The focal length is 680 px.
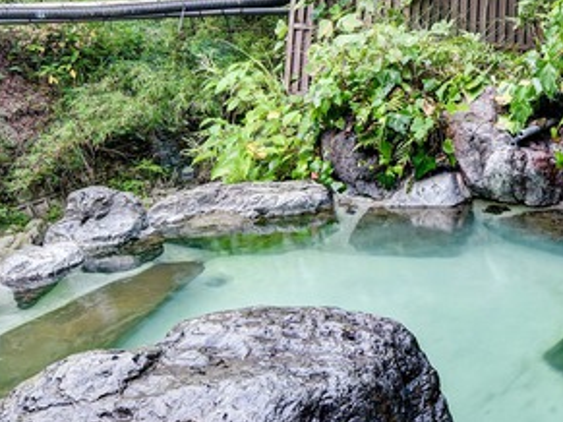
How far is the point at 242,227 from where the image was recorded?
5565 millimetres

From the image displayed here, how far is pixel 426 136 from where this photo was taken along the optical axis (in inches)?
213

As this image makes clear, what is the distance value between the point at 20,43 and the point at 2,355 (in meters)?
5.99

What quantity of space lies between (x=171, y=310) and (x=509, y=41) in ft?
13.4

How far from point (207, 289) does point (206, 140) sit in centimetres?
313

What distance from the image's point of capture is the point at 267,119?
6.50 meters

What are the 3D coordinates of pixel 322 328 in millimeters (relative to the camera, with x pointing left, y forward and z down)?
(-173, 2524, 405)

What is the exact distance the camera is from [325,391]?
2.18m

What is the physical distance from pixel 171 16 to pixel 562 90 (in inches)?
149

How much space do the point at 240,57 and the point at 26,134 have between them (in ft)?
7.66

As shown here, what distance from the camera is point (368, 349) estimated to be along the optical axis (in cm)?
242

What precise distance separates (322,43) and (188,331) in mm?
4187

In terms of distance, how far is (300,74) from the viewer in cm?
670

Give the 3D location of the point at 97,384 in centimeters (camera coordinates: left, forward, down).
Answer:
(49, 231, 49)

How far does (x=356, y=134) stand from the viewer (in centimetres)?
583

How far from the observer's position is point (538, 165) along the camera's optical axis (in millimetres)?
4841

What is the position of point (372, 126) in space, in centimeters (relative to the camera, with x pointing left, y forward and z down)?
(-79, 569, -71)

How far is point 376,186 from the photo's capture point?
225 inches
